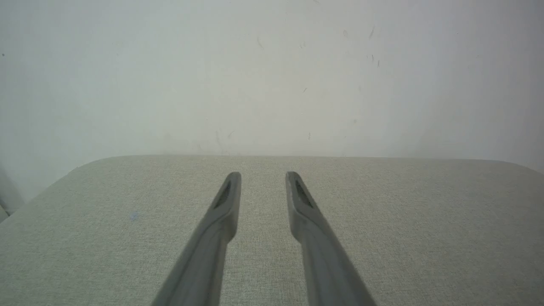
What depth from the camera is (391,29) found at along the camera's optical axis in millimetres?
487

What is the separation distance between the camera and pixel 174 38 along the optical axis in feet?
1.61

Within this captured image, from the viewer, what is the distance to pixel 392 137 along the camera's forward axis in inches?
24.61

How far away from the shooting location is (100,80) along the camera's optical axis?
53.3cm

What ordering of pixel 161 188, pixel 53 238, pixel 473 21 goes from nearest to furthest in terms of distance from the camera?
pixel 53 238, pixel 161 188, pixel 473 21

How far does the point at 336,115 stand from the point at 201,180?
41.8cm

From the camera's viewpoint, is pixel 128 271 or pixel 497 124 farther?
pixel 497 124

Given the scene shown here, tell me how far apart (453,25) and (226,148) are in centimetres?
67.1

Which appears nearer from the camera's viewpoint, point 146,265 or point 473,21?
point 146,265

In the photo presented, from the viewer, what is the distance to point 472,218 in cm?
28.0

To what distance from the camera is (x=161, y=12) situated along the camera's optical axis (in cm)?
46.6

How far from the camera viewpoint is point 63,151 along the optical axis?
0.64 metres

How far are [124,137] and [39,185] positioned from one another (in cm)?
42.4

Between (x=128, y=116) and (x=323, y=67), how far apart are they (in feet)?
1.81

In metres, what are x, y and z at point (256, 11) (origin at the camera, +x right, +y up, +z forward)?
(-0.033, 0.346, 0.470)

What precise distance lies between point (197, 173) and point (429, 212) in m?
0.38

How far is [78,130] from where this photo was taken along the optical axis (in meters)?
0.60

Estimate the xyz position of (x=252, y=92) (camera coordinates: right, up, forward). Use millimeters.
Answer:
(-48, 188, 556)

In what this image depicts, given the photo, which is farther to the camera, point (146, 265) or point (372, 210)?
point (372, 210)

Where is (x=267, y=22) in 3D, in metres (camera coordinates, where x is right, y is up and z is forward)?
(-0.007, 0.327, 0.480)

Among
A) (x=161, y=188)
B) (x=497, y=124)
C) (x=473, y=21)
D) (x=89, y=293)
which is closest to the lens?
(x=89, y=293)

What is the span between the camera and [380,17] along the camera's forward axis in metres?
0.47

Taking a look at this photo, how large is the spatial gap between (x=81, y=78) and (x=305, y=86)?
0.59 metres
